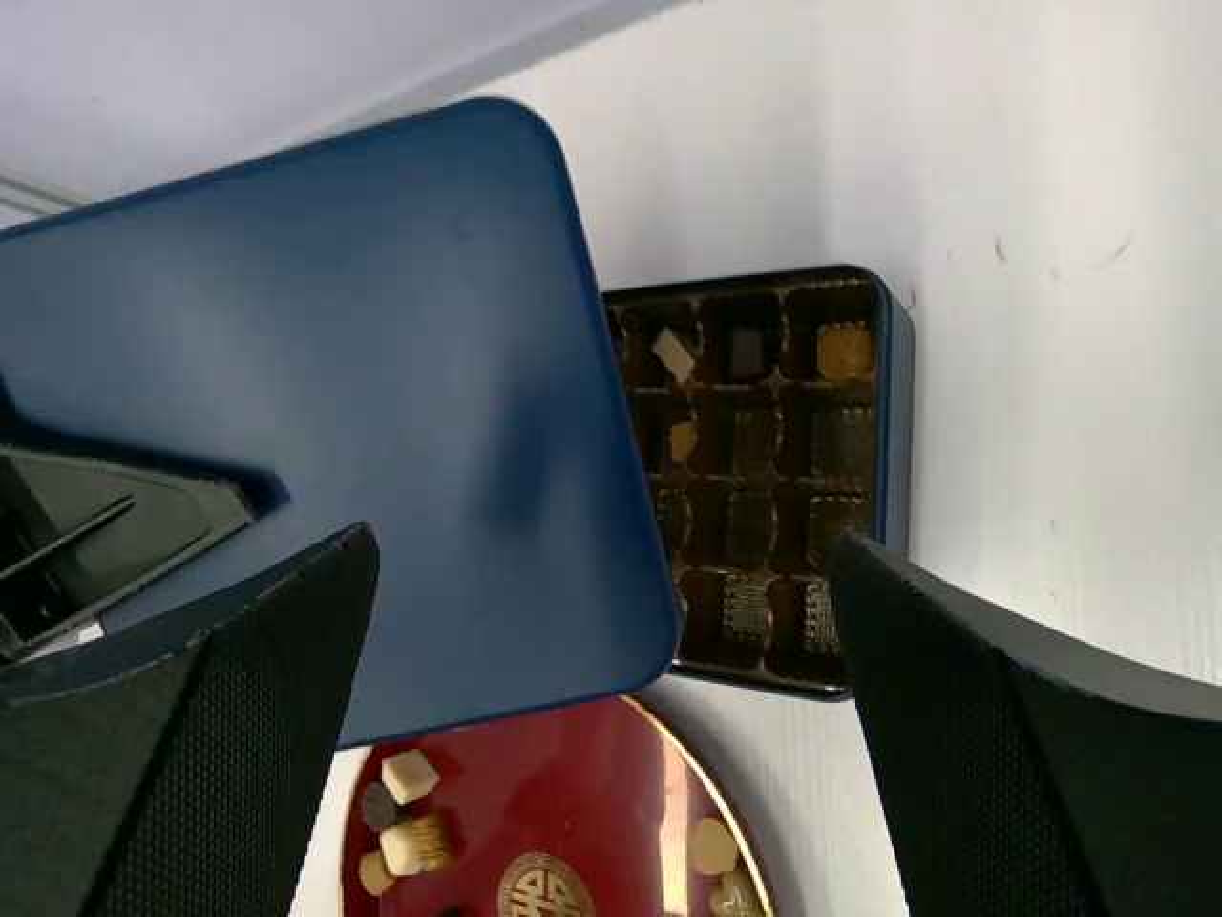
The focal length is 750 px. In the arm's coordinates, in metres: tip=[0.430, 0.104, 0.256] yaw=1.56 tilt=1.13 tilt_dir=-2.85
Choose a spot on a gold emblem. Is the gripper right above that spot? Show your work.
Gold emblem: at (541, 887)
Where the gripper would land: (883, 571)
Gap right in the picture ≈ -0.200 m
Gap up in the picture ≈ -0.178 m
Picture right, in the arm's axes = (cos(yaw), sin(yaw)) = (cos(1.56), sin(1.56)) = (0.011, 1.000)
Picture up, in the arm's axes = (-sin(yaw), cos(yaw)) = (-1.000, 0.011)
Move = gap right × picture right + gap up × picture up = -0.200 × (0.011, 1.000) + (-0.178) × (-1.000, 0.011) = (0.176, -0.202) m
New position = tip + move = (0.430, 0.104) + (0.176, -0.202) = (0.606, -0.098) m
Distance to move = √(0.176² + (-0.202)²) = 0.268 m
Lined up (within 0.02 m)? 0.268 ≥ 0.02, so no
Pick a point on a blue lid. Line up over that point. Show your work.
Blue lid: at (358, 316)
Where the gripper would land: (883, 571)
Gap right in the picture ≈ -0.092 m
Gap up in the picture ≈ 0.070 m
Picture right, in the arm's axes = (cos(yaw), sin(yaw)) = (cos(1.56), sin(1.56)) = (0.011, 1.000)
Picture up, in the arm's axes = (-sin(yaw), cos(yaw)) = (-1.000, 0.011)
Move = gap right × picture right + gap up × picture up = -0.092 × (0.011, 1.000) + 0.070 × (-1.000, 0.011) = (-0.071, -0.091) m
New position = tip + move = (0.430, 0.104) + (-0.071, -0.091) = (0.359, 0.013) m
Distance to move = √((-0.071)² + (-0.091)²) = 0.115 m
Already lined up (within 0.02 m)? 0.115 ≥ 0.02, so no
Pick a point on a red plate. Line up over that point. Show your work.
Red plate: at (569, 807)
Where the gripper would land: (883, 571)
Gap right in the picture ≈ -0.179 m
Gap up in the picture ≈ -0.131 m
Picture right, in the arm's axes = (cos(yaw), sin(yaw)) = (cos(1.56), sin(1.56)) = (0.011, 1.000)
Picture up, in the arm's axes = (-sin(yaw), cos(yaw)) = (-1.000, 0.011)
Move = gap right × picture right + gap up × picture up = -0.179 × (0.011, 1.000) + (-0.131) × (-1.000, 0.011) = (0.129, -0.180) m
New position = tip + move = (0.430, 0.104) + (0.129, -0.180) = (0.559, -0.076) m
Distance to move = √(0.129² + (-0.180)²) = 0.221 m
Already lined up (within 0.02 m)? 0.221 ≥ 0.02, so no
